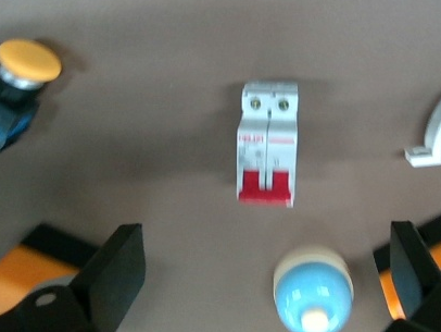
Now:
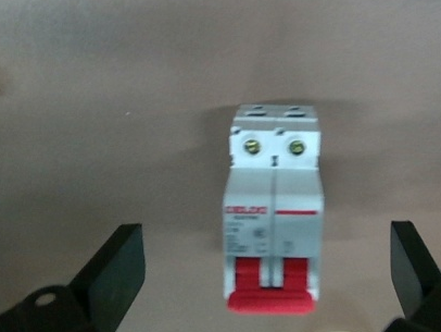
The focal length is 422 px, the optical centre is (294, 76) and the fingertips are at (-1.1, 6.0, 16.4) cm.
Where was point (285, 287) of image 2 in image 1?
[274, 189]
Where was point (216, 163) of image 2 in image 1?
[232, 122]
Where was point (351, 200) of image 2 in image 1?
[323, 151]
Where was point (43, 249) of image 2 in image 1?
[108, 183]
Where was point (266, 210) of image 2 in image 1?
[263, 139]
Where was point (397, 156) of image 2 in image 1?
[355, 119]
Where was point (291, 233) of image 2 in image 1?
[278, 153]
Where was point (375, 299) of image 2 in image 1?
[341, 224]
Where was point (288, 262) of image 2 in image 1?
[276, 174]
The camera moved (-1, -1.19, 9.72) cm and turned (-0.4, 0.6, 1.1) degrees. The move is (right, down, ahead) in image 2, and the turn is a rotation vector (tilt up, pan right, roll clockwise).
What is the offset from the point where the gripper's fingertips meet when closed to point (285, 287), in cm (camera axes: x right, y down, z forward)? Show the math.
Match in image 1: (274, 189)
Lens distortion: small
Without the rotation = (274, 189) rotated by (0.4, -0.6, -1.1) degrees = (272, 186)
Parallax in y = 186 − 287 = -101 px
Pixels from centre = 186 − 76 = 110 px
Depth = (focal length × move down − pixels from centre × move ahead) ÷ parallax = (422 × (-1.19) − 110 × 9.72) ÷ (-101) = (-502.18 − 1069.2) ÷ (-101) = -1571.38 ÷ (-101) = 15.6 cm
Right of the camera = (x − centre x) × depth ÷ focal length = (285 − 294) × 15.6 ÷ 422 = -0.3 cm
Down from the camera = (y − centre y) × depth ÷ focal length = (287 − 76) × 15.6 ÷ 422 = 7.8 cm
Offset = (right, down, depth) − fingertips = (-0.3, 7.8, 15.6) − (-1.1, 6.0, 16.4) = (0.8, 1.8, -0.8) cm
If I closed now, would that point be between the fingertips? maybe
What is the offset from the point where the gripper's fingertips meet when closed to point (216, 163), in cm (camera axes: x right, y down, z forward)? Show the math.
Match in image 1: (232, 122)
Lens distortion: small
Without the rotation = (232, 122) rotated by (0.4, -0.6, -1.1) degrees = (228, 120)
Parallax in y = 120 − 163 = -43 px
Pixels from centre = 120 − 76 = 44 px
Depth = (focal length × move down − pixels from centre × move ahead) ÷ parallax = (422 × (-1.19) − 44 × 9.72) ÷ (-43) = (-502.18 − 427.68) ÷ (-43) = -929.86 ÷ (-43) = 21.6 cm
Right of the camera = (x − centre x) × depth ÷ focal length = (216 − 294) × 21.6 ÷ 422 = -4.0 cm
Down from the camera = (y − centre y) × depth ÷ focal length = (163 − 76) × 21.6 ÷ 422 = 4.5 cm
Offset = (right, down, depth) − fingertips = (-4.0, 4.5, 21.6) − (-1.1, 6.0, 16.4) = (-2.9, -1.5, 5.2) cm
If I closed now, would that point be between the fingertips? no
